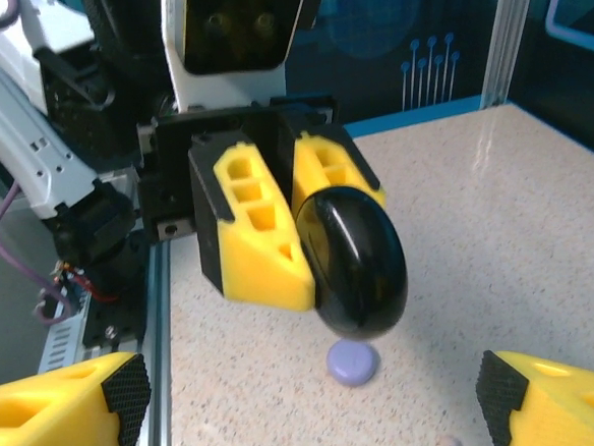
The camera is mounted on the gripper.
**Which is further off, pixel (59, 113) or pixel (312, 295)?**
pixel (59, 113)

**Roughly how far is pixel (153, 430) from pixel (312, 295) in the actual scene?**
34.8 centimetres

**Find the depth of pixel (291, 69).**
74.8 centimetres

**Roughly how far is pixel (62, 337) from pixel (4, 374) in the actual scene?**
6.6 centimetres

